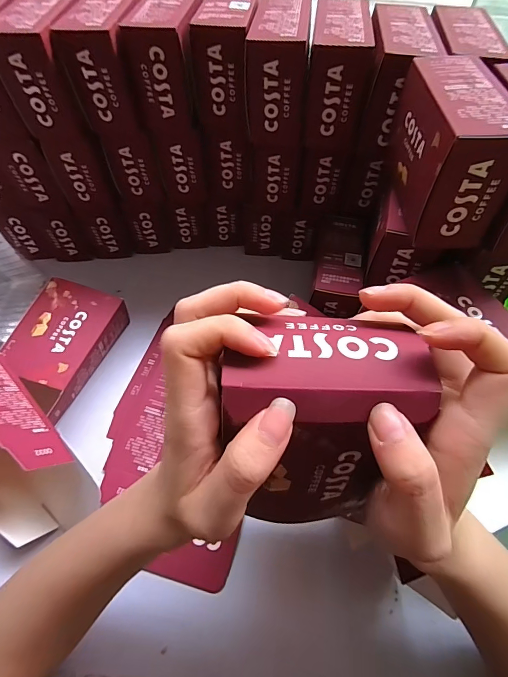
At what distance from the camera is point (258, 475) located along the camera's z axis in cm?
13.6

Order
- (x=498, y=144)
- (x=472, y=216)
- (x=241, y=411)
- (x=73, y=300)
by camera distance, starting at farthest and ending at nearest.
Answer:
(x=73, y=300) > (x=472, y=216) > (x=498, y=144) > (x=241, y=411)

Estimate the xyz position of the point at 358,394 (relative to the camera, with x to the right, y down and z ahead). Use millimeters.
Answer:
(42, 22, 145)

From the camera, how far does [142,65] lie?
1.039ft

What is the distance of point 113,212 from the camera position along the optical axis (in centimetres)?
44.6

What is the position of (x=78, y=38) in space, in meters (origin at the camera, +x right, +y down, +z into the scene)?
(-0.151, -0.259, 0.294)

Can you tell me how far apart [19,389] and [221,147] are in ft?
1.052

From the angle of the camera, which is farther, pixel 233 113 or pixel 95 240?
pixel 95 240

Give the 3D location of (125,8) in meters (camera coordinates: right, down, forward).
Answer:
(-0.118, -0.306, 0.312)

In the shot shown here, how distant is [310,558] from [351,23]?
48.2cm

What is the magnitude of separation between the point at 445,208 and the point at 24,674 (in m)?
0.407

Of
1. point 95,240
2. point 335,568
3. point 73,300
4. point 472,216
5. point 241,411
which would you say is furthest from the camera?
point 95,240

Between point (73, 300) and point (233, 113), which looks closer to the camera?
point (233, 113)

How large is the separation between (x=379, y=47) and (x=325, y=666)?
1.640 feet

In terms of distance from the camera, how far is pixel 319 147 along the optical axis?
359 millimetres

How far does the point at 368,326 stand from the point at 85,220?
1.356 ft

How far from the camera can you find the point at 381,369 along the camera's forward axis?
0.149 metres

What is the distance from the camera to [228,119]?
1.199ft

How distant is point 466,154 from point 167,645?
0.419m

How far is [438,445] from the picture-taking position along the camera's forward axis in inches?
5.78

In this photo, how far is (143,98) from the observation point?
1.109ft

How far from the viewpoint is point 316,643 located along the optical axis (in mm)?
306

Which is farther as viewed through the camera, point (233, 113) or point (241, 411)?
point (233, 113)
